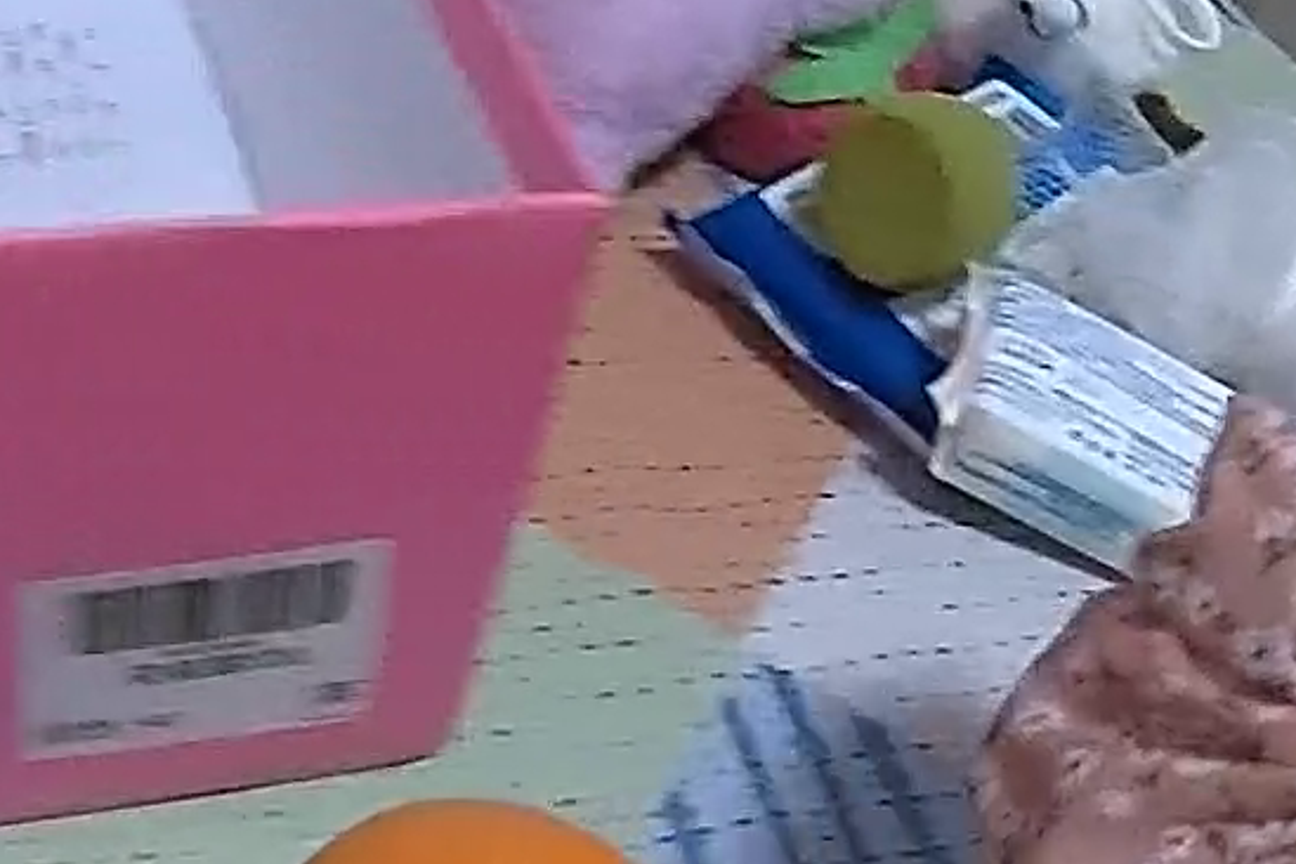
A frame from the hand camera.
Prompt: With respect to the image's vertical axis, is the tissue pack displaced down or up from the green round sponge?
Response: down

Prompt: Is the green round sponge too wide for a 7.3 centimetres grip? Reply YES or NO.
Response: NO

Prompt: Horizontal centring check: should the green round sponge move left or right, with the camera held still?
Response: left

